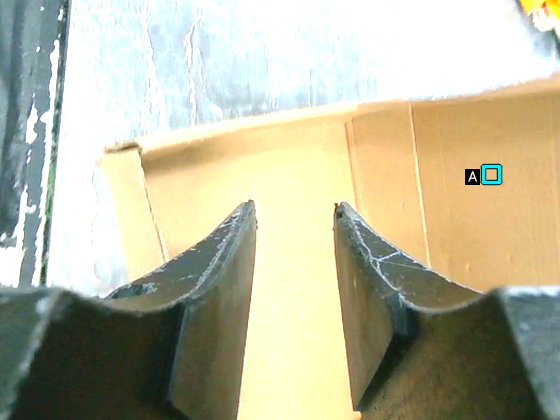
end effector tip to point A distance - 13.7 cm
